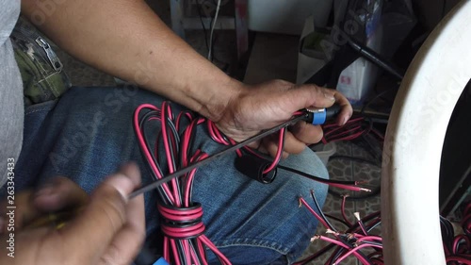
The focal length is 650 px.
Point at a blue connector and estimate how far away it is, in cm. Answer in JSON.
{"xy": [322, 114], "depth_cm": 78.0}
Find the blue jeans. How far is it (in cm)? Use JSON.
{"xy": [219, 186], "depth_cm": 80.4}
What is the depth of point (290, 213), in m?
0.798
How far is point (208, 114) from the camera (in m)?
0.841
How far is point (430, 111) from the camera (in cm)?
56.3
